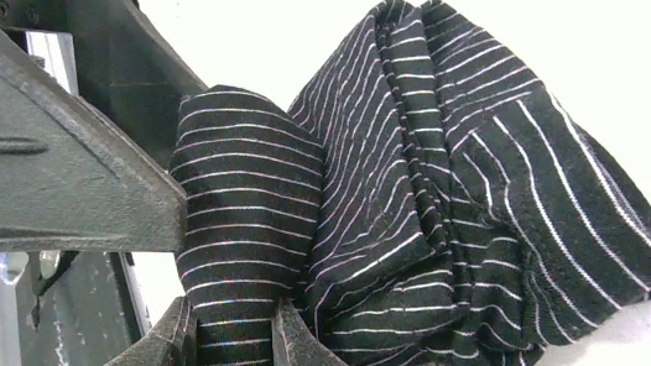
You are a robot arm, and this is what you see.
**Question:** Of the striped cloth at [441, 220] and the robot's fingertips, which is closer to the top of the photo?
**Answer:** The striped cloth at [441, 220]

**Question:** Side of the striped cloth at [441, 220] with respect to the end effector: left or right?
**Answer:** Right

